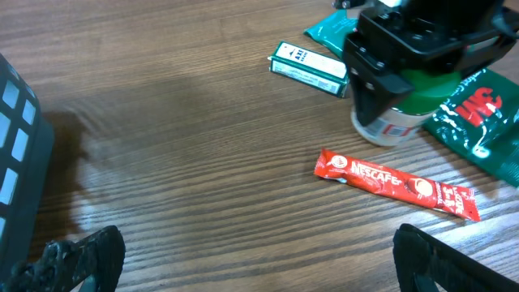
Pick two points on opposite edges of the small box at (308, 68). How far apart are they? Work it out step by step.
True size ~ 3.7 cm
Opposite edges: (303, 82), (315, 52)
Size in the image = sqrt((315 - 303)**2 + (82 - 52)**2) = 32 px
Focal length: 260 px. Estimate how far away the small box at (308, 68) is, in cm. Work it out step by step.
Depth = focal length * true size / size in the image = 260 * 3.7 / 32 = 30.1 cm
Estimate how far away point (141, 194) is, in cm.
24.6
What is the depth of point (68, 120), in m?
0.284
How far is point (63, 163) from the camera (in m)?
0.259
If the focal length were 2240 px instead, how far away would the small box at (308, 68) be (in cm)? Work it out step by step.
Depth = focal length * true size / size in the image = 2240 * 3.7 / 32 = 259.0 cm
